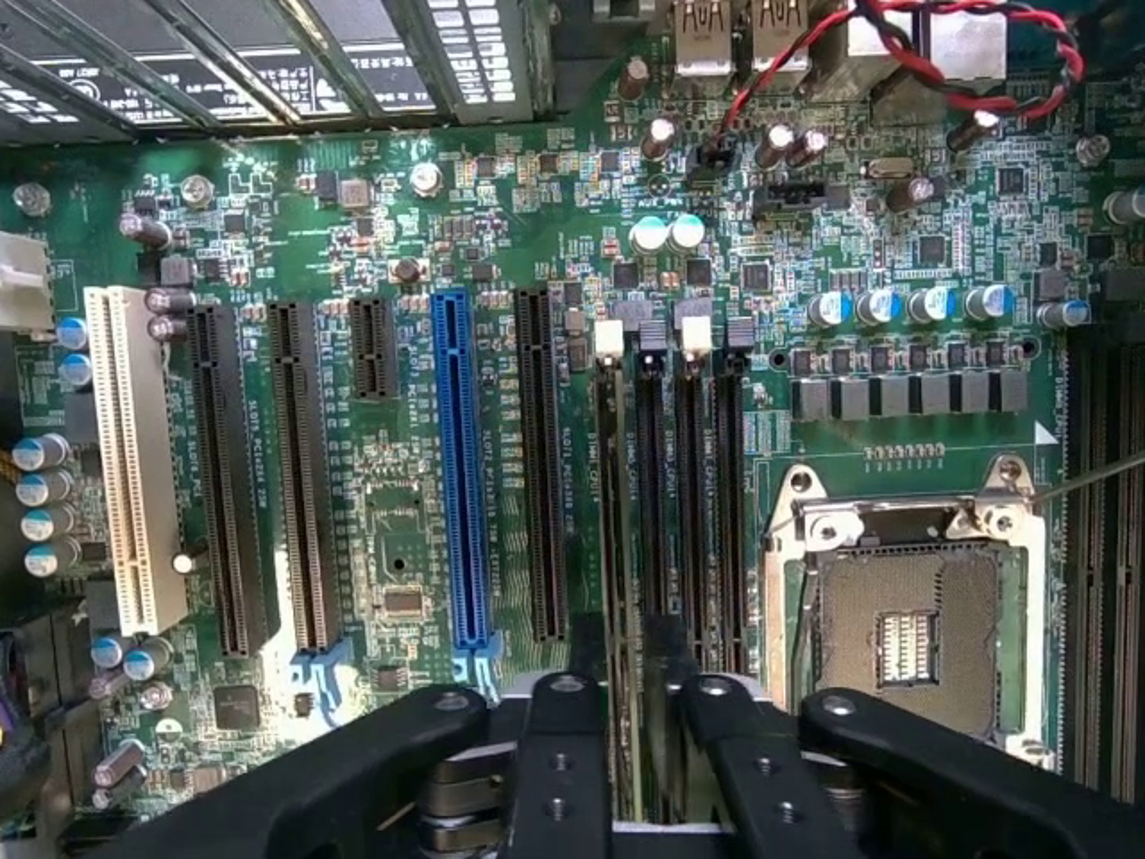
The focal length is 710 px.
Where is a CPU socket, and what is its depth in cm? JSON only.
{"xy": [906, 627], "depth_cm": 18.9}
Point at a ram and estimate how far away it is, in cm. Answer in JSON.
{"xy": [619, 573], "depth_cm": 18.8}
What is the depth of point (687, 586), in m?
0.19
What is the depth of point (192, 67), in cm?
17.7
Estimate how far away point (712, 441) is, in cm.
18.4
